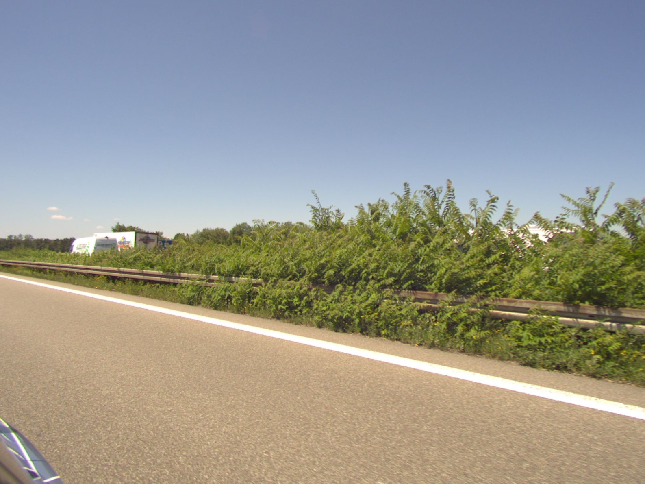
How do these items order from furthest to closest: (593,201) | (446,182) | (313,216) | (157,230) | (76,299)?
(157,230) → (76,299) → (313,216) → (446,182) → (593,201)

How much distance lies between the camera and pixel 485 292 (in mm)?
5763

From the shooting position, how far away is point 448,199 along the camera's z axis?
8327 mm

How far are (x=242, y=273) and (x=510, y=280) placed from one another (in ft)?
21.2

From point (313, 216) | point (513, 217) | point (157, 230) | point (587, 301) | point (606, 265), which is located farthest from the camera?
point (157, 230)

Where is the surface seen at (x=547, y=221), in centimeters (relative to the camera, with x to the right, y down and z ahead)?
(402, -36, 707)

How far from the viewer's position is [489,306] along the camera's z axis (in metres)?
5.69

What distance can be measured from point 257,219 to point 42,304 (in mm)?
6096

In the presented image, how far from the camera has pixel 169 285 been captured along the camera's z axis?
42.6 ft

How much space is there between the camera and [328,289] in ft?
25.8

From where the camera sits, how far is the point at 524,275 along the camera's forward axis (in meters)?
5.85

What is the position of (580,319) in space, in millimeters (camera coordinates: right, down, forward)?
(3235, 939, 4942)

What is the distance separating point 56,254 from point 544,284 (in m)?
29.0

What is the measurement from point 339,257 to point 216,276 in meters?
4.08

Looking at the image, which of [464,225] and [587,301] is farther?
[464,225]

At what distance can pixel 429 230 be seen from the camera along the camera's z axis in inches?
319

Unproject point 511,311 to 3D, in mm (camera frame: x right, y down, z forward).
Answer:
(2579, 920, 5418)

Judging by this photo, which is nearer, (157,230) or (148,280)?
(148,280)

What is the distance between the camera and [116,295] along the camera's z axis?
517 inches

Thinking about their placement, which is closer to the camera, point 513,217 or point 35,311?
point 513,217

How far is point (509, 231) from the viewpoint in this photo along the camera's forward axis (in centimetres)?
716

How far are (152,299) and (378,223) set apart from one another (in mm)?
7407

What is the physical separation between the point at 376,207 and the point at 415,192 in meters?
0.91
